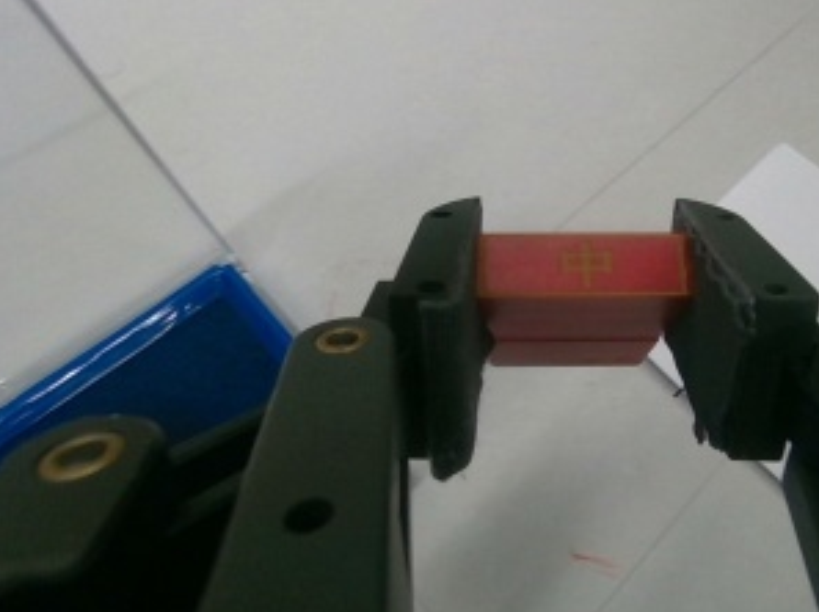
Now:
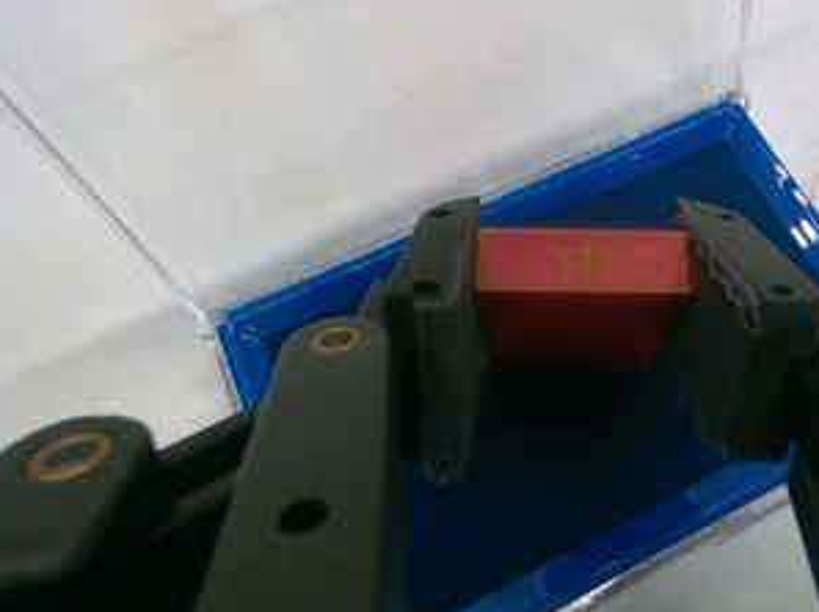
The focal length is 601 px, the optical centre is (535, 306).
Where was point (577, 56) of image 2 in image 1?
[129, 241]
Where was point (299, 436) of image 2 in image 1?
on the gripper
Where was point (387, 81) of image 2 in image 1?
out of view
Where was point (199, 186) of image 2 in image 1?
out of view
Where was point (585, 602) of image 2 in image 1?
out of view
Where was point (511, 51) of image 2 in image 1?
[68, 249]
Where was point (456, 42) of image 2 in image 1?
[15, 253]
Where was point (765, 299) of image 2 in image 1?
on the gripper
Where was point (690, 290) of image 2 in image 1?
on the gripper
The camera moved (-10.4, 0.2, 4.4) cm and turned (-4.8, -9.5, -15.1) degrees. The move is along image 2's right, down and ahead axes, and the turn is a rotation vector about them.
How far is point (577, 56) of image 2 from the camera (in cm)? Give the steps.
In image 1: (129, 241)
Lens distortion: small
Without the rotation = (129, 241) rotated by (4.8, 9.5, 15.1) degrees = (288, 113)
Shift in x = 288 - 577 = -289 px
Pixels from centre = 288 - 535 = -247 px
Depth = (focal length * move right - pixels from centre * move ahead) / shift = (601 * (-10.4) - (-247) * 4.4) / (-289) = (-6250.4 - (-1086.8)) / (-289) = -5163.6 / (-289) = 17.9 cm
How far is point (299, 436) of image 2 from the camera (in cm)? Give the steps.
In image 1: it moves with the camera, so can't triangulate
Estimated depth ≈ 6.0 cm
